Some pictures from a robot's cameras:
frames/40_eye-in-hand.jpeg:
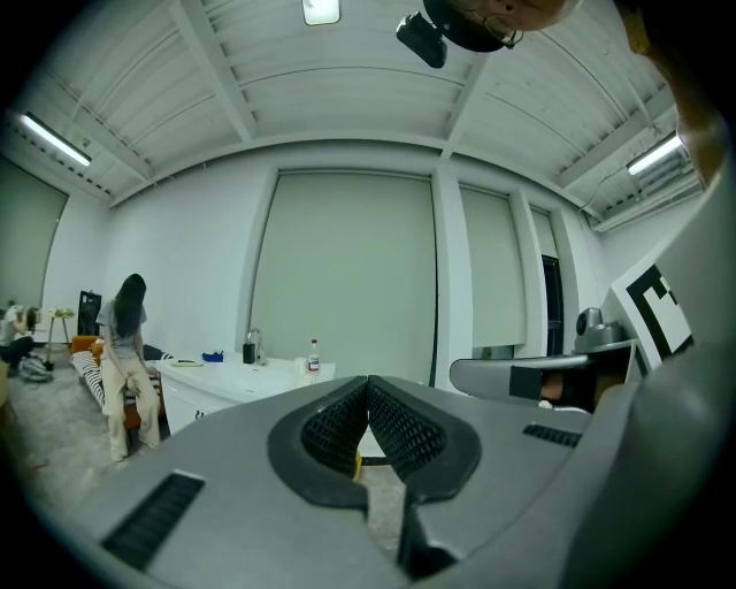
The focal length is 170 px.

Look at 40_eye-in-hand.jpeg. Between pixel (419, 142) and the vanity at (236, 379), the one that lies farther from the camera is pixel (419, 142).
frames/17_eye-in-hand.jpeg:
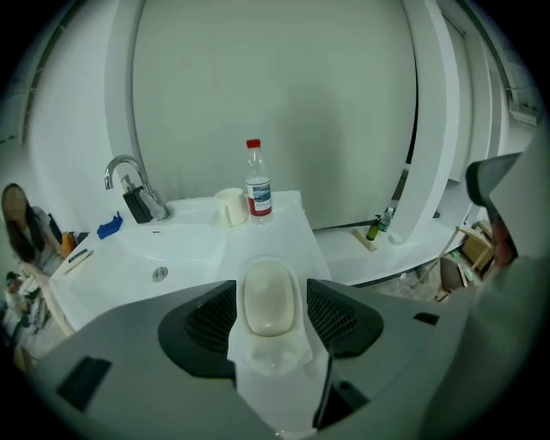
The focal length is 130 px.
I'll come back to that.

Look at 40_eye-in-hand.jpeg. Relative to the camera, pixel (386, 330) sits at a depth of 1.48 m.
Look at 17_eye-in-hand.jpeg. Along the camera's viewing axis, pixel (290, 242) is 0.33 m out.
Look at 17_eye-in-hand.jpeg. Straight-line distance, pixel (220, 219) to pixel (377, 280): 0.86 m.
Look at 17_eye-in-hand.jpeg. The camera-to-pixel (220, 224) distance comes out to 0.40 m.
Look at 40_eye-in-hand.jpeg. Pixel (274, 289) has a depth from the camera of 1.48 m.
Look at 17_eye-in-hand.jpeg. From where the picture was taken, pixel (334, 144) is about 0.57 m away.
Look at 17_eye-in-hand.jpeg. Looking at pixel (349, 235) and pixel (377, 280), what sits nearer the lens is pixel (377, 280).
